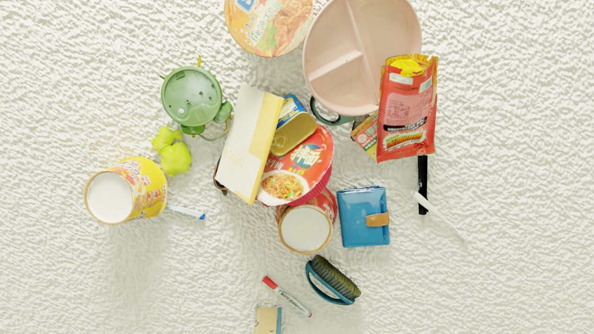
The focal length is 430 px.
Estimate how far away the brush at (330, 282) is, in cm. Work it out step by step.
Opposite edges: (306, 263), (353, 303)
Actual size across the line of sight ≈ 13.8 cm
Size in the image = √((353 − 306)² + (303 − 263)²) = 62 px
Depth = focal length × actual size / size in the image = 430 × 13.8 / 62 = 95.7 cm
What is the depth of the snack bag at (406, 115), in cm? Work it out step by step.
Opposite edges: (409, 54), (405, 157)
Actual size across the line of sight ≈ 19.1 cm
Size in the image = √((409 − 405)² + (157 − 54)²) = 103 px
Depth = focal length × actual size / size in the image = 430 × 19.1 / 103 = 79.7 cm
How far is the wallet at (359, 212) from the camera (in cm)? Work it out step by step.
Opposite edges: (359, 188), (366, 246)
Actual size across the line of sight ≈ 12.6 cm
Size in the image = √((366 − 359)² + (246 − 188)²) = 58 px
Depth = focal length × actual size / size in the image = 430 × 12.6 / 58 = 93.4 cm
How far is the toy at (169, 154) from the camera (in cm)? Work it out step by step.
Opposite edges: (162, 126), (182, 173)
Actual size across the line of sight ≈ 10.5 cm
Size in the image = √((182 − 162)² + (173 − 126)²) = 51 px
Depth = focal length × actual size / size in the image = 430 × 10.5 / 51 = 88.5 cm
